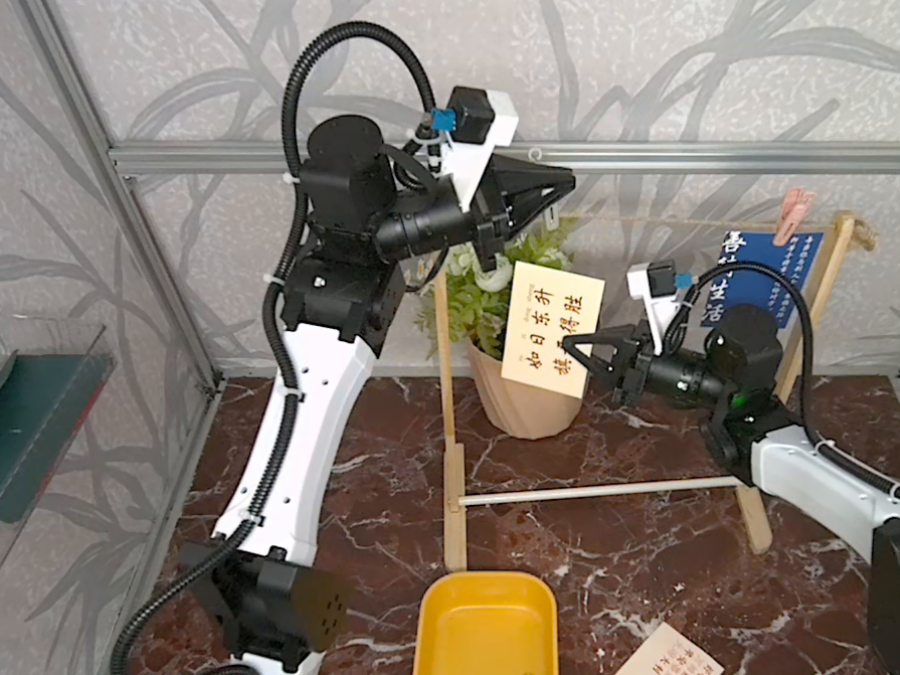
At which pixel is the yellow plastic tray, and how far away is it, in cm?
(476, 639), 92.1 cm
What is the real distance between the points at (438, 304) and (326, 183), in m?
0.233
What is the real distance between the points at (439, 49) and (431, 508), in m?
0.592
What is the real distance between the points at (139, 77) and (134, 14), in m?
0.075
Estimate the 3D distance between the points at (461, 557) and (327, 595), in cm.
42.8
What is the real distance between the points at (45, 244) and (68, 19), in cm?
25.5
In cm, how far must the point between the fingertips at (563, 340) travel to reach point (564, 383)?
5.0
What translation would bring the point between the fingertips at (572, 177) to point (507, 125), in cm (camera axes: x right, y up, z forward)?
-5.5, 0.6, -9.6
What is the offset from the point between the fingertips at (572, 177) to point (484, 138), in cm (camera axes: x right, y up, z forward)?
-7.3, -0.1, -8.8
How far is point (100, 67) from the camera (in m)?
0.883
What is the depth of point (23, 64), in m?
0.827
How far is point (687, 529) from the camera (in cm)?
104.3
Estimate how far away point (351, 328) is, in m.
0.567
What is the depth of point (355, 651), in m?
0.924
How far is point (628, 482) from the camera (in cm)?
109.6
